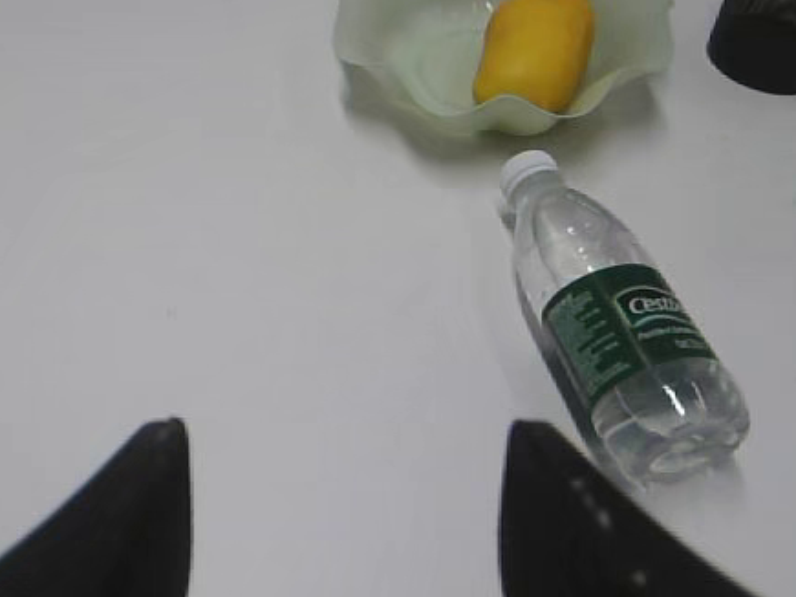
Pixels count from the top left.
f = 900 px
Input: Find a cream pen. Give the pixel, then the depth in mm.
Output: not in this picture
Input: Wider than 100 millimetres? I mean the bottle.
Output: no
